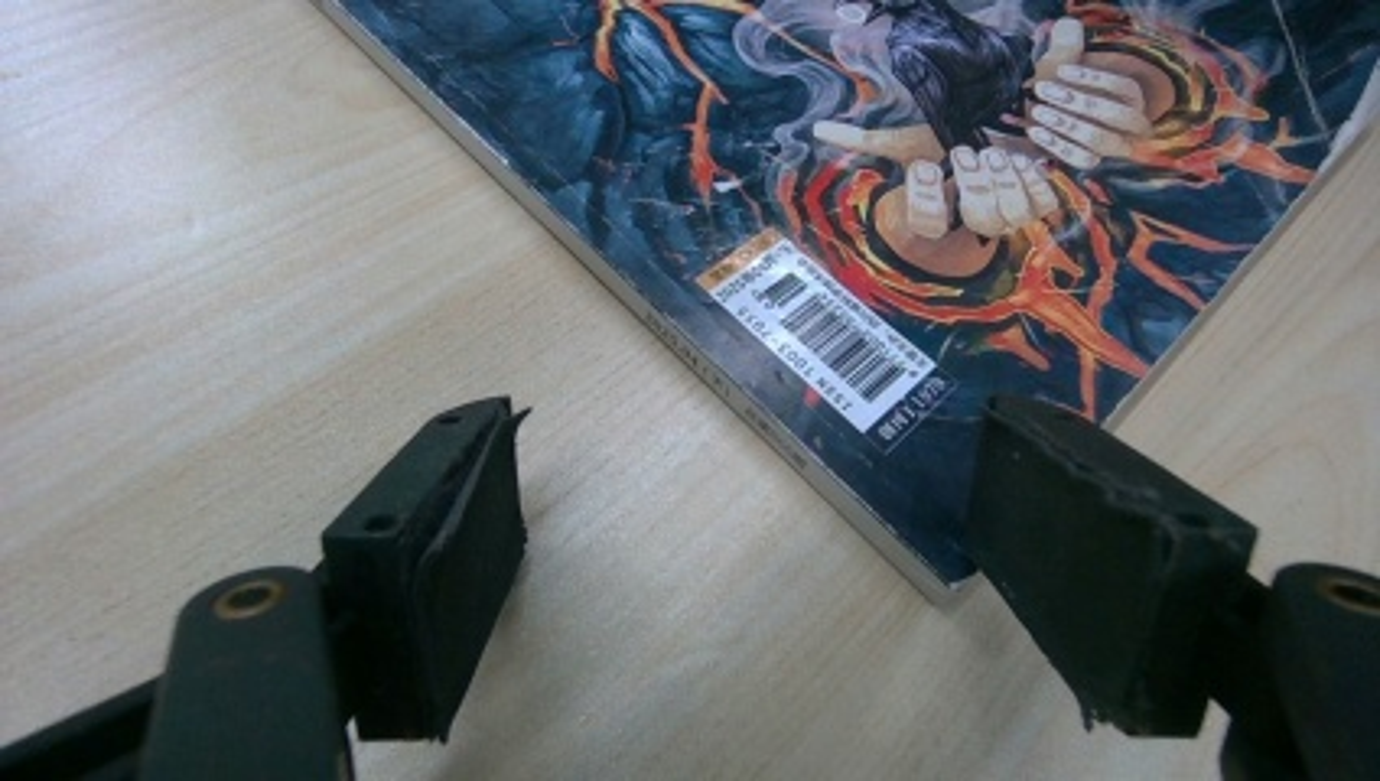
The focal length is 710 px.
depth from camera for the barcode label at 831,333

It's about 12.1 centimetres away.

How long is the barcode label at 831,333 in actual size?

Around 3.9 centimetres long.

